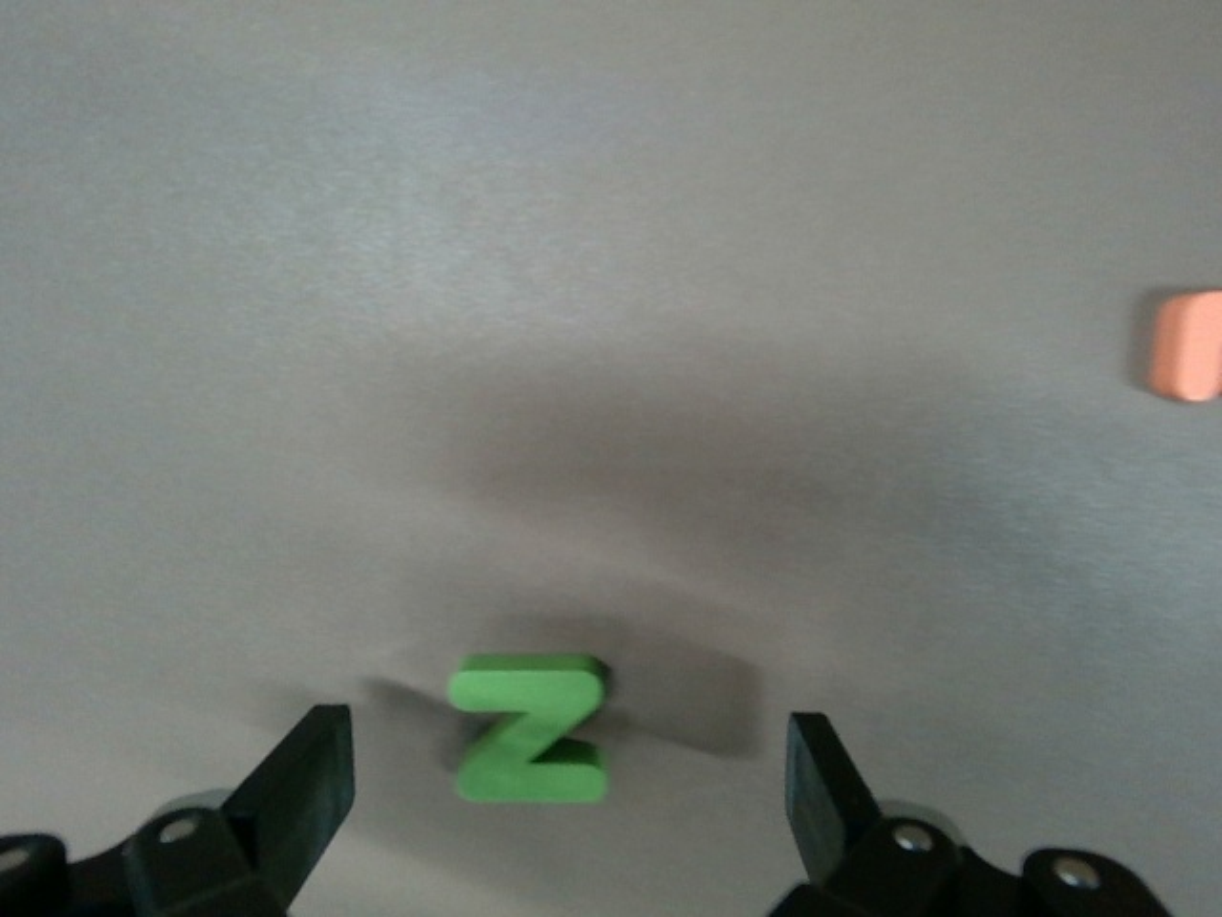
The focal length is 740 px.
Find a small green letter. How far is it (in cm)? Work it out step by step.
Position in the image: (524, 763)
Opposite edges: (527, 656), (527, 801)
Size in pixels = 801 − 656 = 145 px
Physical size ≈ 3.1 cm
Distance = focal length × physical size ÷ size in pixels = 740 × 3.1 ÷ 145 = 15.8 cm
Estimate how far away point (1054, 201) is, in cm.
14.0
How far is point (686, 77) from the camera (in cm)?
14.0
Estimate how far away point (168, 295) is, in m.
0.149
